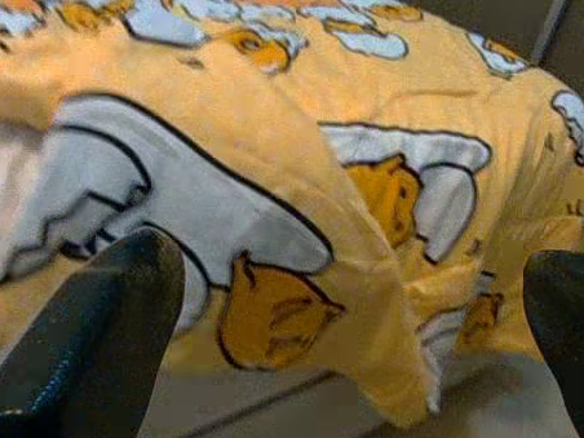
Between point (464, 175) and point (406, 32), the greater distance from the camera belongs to point (406, 32).
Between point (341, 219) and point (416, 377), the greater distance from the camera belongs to point (416, 377).
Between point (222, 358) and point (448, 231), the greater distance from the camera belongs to point (448, 231).
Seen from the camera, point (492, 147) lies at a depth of 62 cm.
